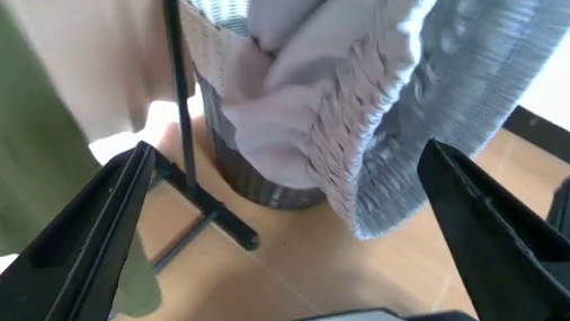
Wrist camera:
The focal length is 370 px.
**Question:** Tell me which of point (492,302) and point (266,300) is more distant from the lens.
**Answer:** point (266,300)

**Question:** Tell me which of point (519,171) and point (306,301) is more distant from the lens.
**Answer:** point (519,171)

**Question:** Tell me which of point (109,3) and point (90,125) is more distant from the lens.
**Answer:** point (90,125)

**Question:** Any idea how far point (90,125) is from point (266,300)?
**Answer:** approx. 49.8 cm

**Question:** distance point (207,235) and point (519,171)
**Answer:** approx. 87.8 cm

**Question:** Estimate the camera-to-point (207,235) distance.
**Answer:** approx. 77.4 cm

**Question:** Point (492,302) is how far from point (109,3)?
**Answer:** approx. 65.4 cm

